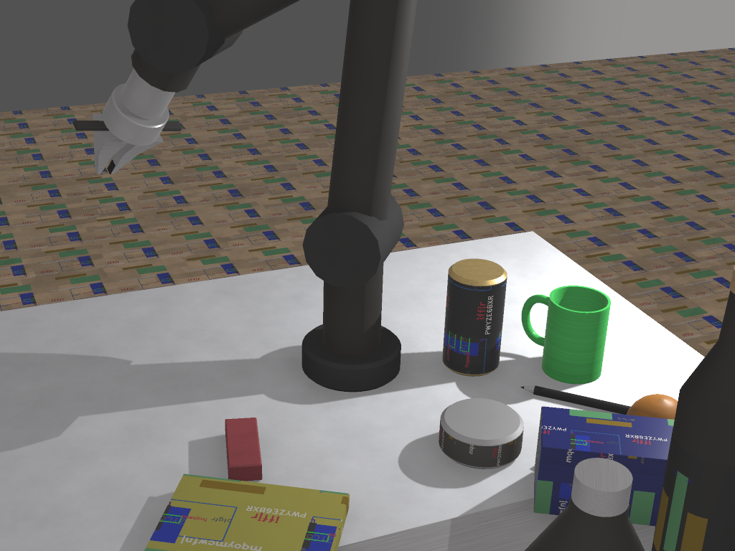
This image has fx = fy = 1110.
- Find the distance between the mug at column 571, row 332 and the camera. Measure in inches. Round it.
= 49
- Find the distance between the box at column 603, row 440 and the camera. Measure in inches. Round it.
= 41
- Find the distance between the can at column 481, row 433 and the camera. Measure in inches. Round it.
= 44
- Find the distance between the block at column 243, row 449 and the camera. Measure in inches. Round it.
= 43
- Find the distance between point column 253, row 491 and the camera. Measure in inches. Round it.
= 41
- Find the distance between point column 565, row 361 and the camera. Measure in inches. Round it.
= 50
- What's the z-distance of point column 340, row 516 from the camera (inches)? Round it.
= 40
